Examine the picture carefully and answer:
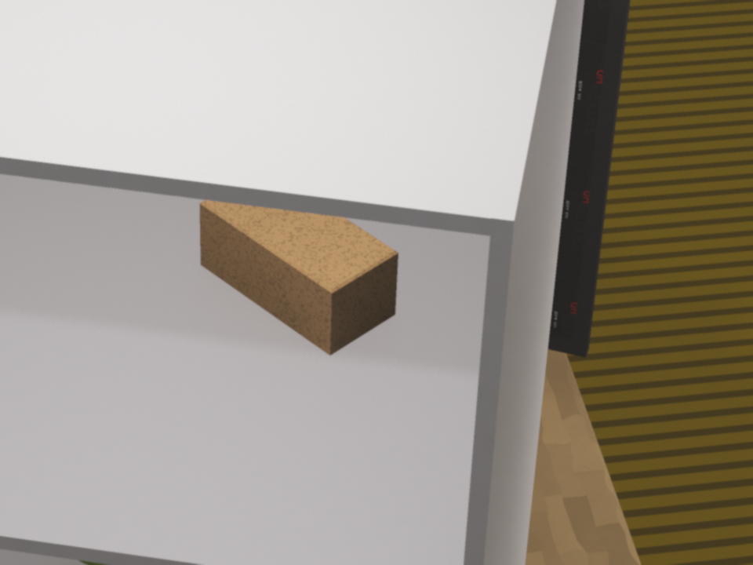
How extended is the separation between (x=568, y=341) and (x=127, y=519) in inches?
30.08

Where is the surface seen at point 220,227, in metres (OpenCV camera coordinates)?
(-0.049, -0.018, 0.766)

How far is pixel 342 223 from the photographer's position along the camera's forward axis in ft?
2.501

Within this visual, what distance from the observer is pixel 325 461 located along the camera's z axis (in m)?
0.718

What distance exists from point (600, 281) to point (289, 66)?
2.431 meters

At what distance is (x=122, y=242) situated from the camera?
2.606 ft

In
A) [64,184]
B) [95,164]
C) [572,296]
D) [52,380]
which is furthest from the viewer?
[572,296]

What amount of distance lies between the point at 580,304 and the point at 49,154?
839 mm

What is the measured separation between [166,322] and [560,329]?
2.268 ft

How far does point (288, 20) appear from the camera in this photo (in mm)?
653

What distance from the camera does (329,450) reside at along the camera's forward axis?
0.722 m

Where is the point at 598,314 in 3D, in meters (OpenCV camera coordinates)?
(0.276, 0.039, 2.998)

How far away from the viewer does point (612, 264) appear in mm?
3075

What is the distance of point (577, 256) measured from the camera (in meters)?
1.395

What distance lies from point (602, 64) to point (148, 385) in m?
0.617

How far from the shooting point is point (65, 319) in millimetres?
764

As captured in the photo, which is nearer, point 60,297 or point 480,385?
point 480,385

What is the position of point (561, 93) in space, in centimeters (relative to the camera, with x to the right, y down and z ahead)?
(6.1, -6.2, 79.3)

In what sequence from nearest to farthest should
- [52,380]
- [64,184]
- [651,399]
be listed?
[52,380]
[64,184]
[651,399]

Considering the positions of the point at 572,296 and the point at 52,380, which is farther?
the point at 572,296

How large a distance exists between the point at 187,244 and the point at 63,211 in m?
0.045

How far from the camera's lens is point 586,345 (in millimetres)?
1435

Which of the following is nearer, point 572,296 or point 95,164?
point 95,164
